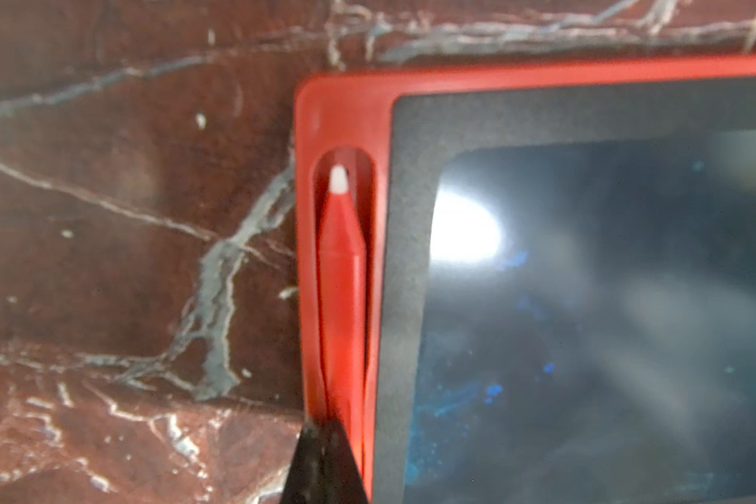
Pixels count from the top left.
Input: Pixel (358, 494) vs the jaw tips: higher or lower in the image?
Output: Lower
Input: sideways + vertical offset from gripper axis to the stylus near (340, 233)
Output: Right: 0.3 centimetres, up: 5.3 centimetres
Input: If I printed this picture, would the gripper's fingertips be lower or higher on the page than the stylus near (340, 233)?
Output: Lower
